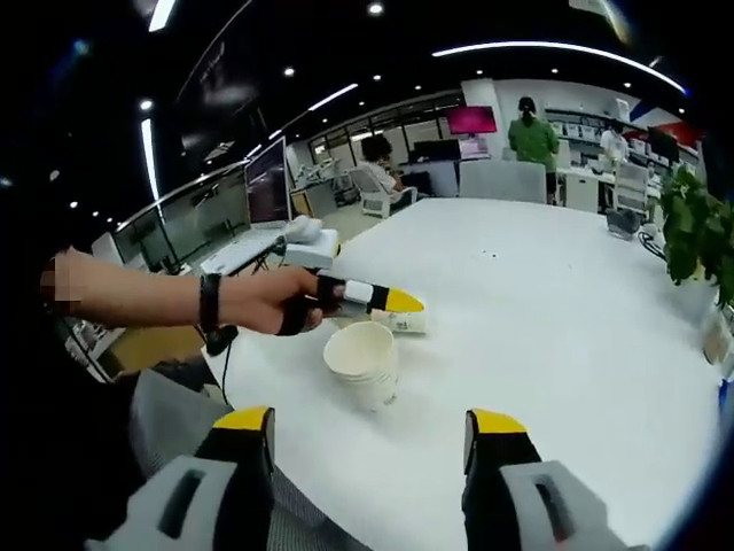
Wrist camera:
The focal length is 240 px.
Operator: Width of the cup @ (x=360, y=352) please. Report lengths in centimetres. No need to be exact. Write numbers in words.
Robot: Seven centimetres.
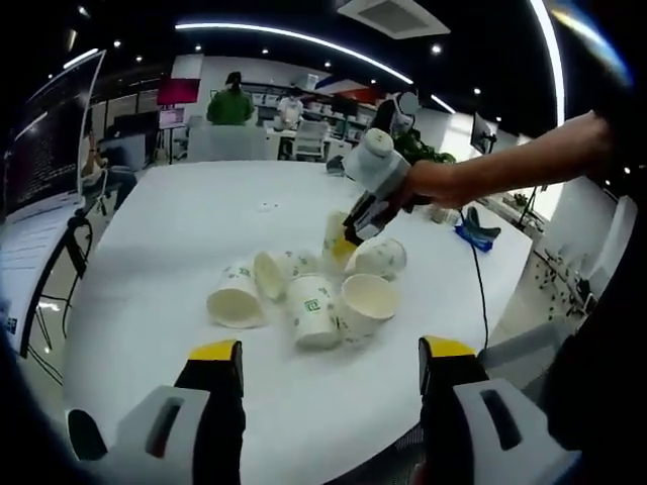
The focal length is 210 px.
Operator: Width of the large white paper cup @ (x=310, y=293) please. Report lengths in centimetres. No need to be exact. Write numbers in words.
Robot: Six centimetres.
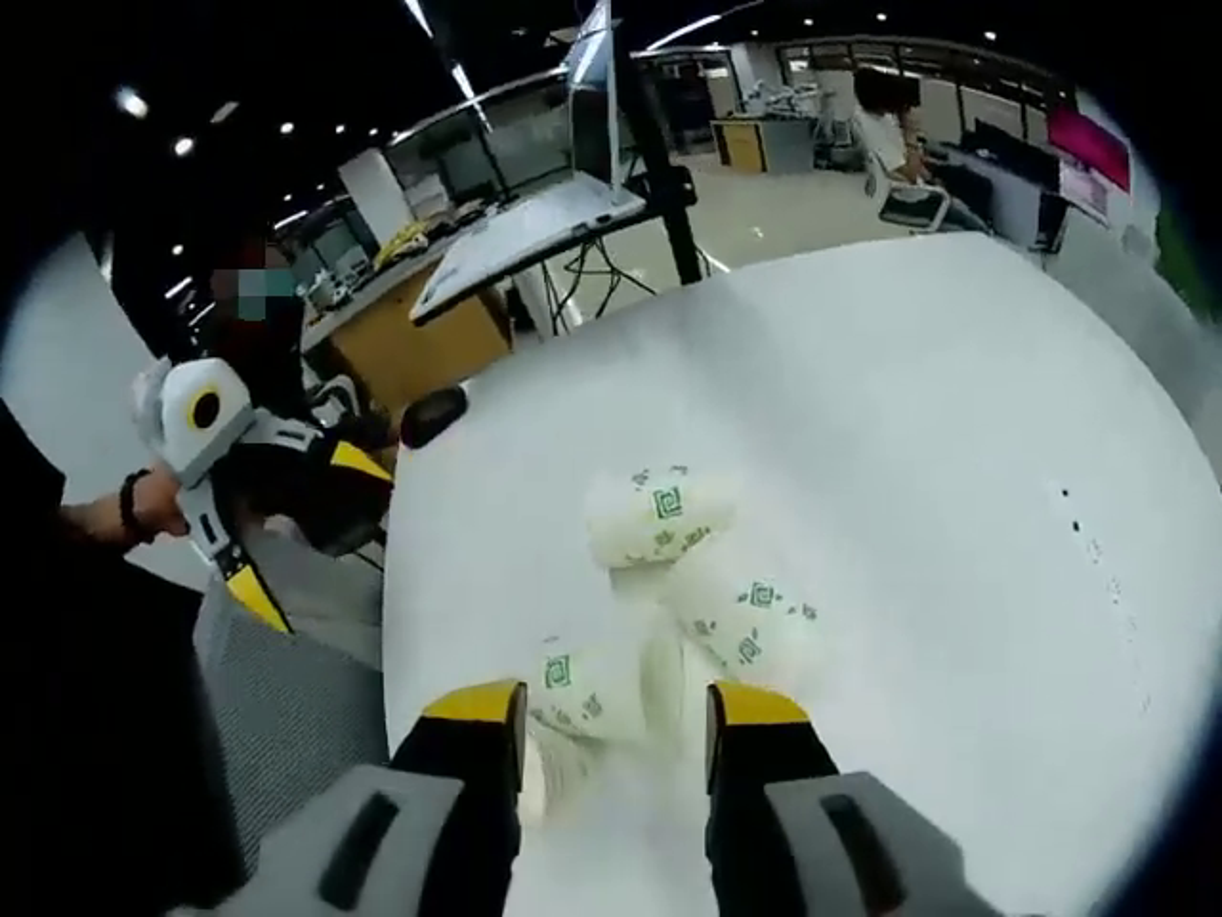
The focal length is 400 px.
Operator: Width of the paper cup @ (x=646, y=516) please. Report lengths in centimetres. No need to be exact. Write numbers in words.
Robot: Six centimetres.
